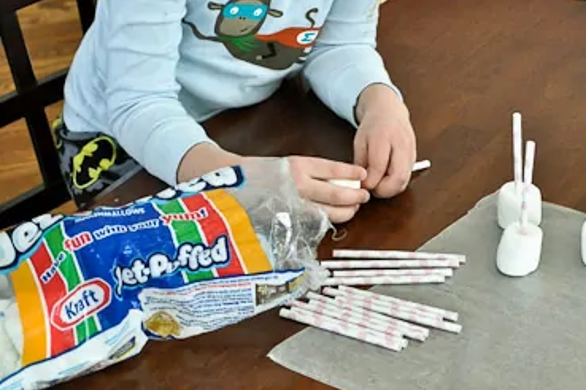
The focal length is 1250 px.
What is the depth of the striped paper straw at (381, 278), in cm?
95.3
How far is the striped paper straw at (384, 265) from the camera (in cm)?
95.8
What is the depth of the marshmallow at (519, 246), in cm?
95.1
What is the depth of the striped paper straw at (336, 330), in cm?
89.9
